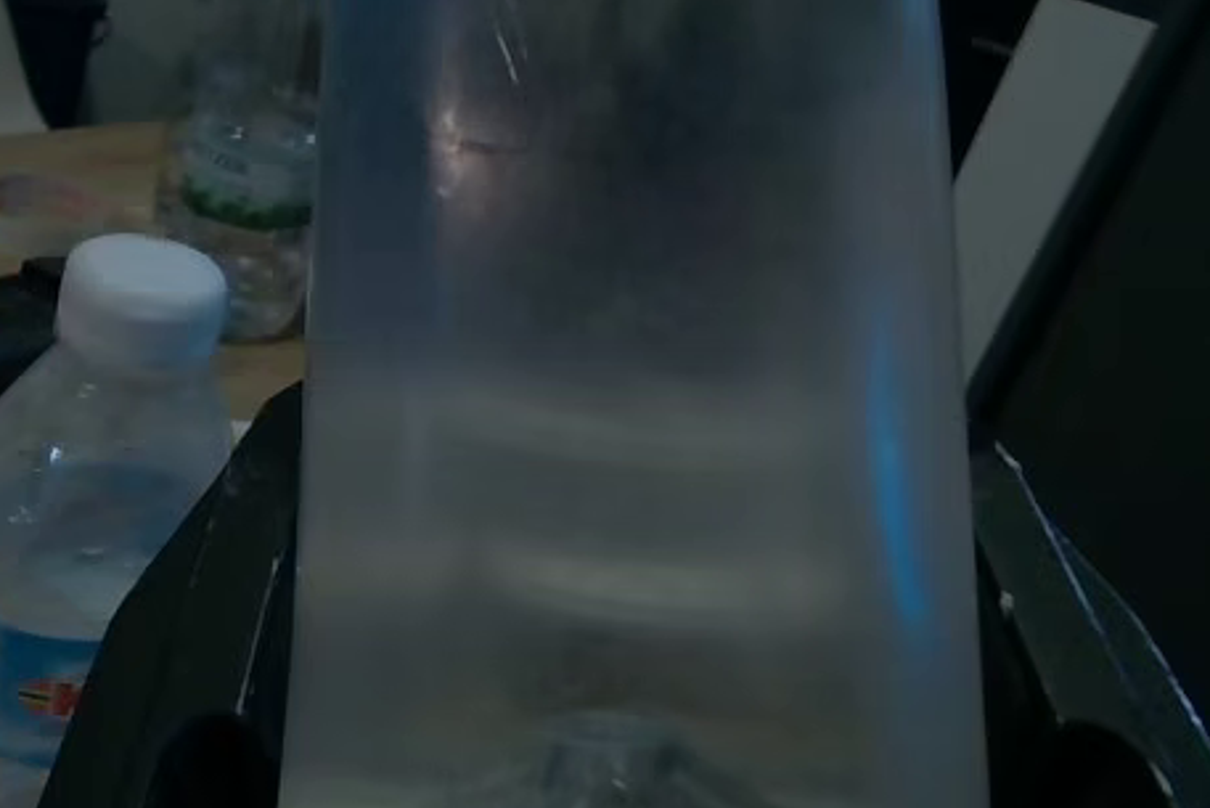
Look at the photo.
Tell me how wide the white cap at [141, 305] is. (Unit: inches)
1.2
